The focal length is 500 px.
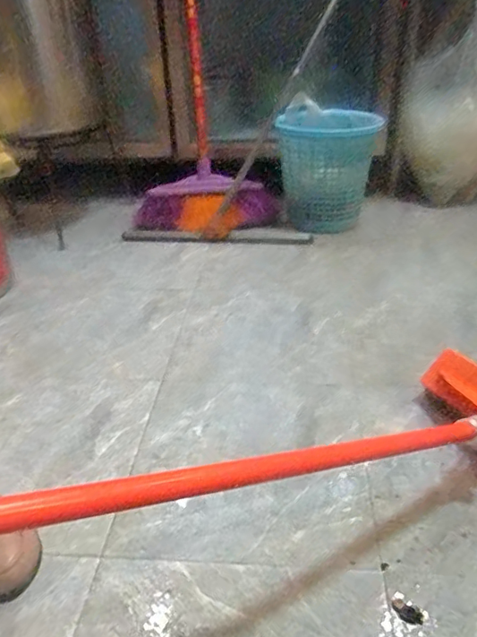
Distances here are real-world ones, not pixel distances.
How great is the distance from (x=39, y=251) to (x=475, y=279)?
3.442 ft

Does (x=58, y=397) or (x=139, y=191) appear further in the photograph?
(x=139, y=191)

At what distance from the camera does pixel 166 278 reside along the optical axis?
1111 millimetres

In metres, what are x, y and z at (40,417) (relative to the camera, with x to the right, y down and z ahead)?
(-0.288, 0.143, 0.743)

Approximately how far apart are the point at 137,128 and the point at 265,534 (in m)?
1.21

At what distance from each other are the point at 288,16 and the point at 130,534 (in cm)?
117.2

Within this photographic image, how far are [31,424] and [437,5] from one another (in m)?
1.40

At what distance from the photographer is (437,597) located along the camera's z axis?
1.619 ft

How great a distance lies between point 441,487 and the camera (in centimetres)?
59.8

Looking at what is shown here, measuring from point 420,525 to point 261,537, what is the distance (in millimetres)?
178

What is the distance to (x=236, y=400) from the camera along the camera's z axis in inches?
29.61

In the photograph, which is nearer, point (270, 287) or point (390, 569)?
point (390, 569)

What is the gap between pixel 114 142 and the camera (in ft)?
4.70

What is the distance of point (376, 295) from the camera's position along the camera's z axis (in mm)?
1018

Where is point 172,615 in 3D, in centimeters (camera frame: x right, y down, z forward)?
(-6.4, 28.7, 49.2)

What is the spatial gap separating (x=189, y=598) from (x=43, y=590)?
5.92 inches

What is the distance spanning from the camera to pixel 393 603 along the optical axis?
19.40 inches

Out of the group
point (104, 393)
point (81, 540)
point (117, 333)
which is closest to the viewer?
point (81, 540)

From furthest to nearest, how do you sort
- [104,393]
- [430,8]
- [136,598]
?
[430,8]
[104,393]
[136,598]

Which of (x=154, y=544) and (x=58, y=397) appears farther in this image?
(x=58, y=397)

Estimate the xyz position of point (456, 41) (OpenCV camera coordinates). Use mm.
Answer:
(542, -686, 1231)

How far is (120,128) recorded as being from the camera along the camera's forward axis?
1.43 m

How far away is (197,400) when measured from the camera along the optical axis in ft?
2.49
